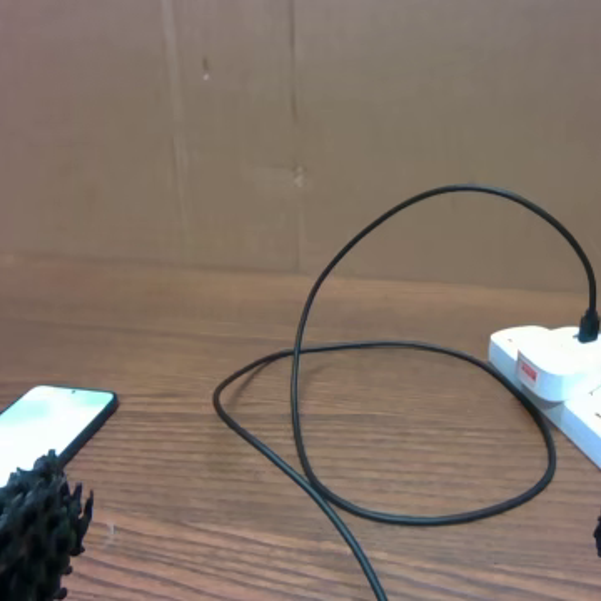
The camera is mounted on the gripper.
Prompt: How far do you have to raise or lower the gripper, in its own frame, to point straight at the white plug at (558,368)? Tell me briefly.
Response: Move the gripper 0.129 m down.

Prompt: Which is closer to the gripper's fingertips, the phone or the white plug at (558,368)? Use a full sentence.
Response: The fingertips lie closer to one of the phone and the white plug at (558,368): the white plug.

